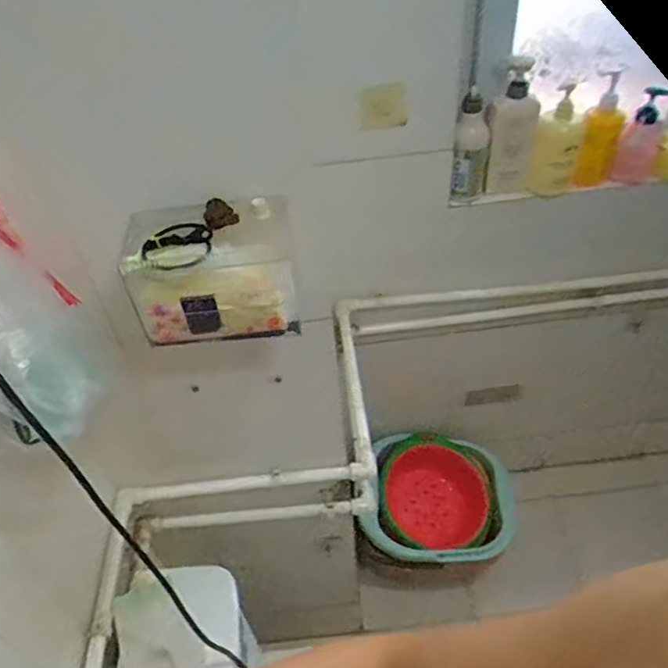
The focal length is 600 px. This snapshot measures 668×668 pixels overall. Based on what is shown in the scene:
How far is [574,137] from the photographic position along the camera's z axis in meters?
1.169

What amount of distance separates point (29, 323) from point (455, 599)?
133.5 centimetres

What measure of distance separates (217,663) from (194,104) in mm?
683

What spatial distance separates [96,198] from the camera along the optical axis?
65.4 cm

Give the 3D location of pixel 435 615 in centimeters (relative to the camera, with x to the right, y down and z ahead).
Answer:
(26.1, 72.4, 153.3)

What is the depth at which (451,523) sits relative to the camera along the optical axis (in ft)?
5.158

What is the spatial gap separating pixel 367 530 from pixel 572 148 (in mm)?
947

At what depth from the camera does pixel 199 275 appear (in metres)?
0.584

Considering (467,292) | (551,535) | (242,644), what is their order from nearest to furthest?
(242,644), (467,292), (551,535)

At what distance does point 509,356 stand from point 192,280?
3.739 ft

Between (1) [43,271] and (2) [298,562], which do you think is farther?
(2) [298,562]

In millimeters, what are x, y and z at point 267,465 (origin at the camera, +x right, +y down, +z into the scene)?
(-107, 212, 964)

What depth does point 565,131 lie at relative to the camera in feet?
3.761

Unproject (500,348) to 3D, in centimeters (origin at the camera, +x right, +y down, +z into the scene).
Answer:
(41.9, 3.5, 150.8)

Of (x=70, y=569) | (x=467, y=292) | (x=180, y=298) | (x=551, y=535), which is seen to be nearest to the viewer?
(x=180, y=298)

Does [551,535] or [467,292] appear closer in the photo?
[467,292]

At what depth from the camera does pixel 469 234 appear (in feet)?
4.339

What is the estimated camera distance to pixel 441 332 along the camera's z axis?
142.2 centimetres

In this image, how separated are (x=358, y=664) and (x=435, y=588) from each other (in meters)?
1.190

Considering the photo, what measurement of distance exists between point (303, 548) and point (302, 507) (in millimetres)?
481

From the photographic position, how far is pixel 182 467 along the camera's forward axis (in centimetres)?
94.6

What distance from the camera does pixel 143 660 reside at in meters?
0.781

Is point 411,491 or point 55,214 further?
point 411,491
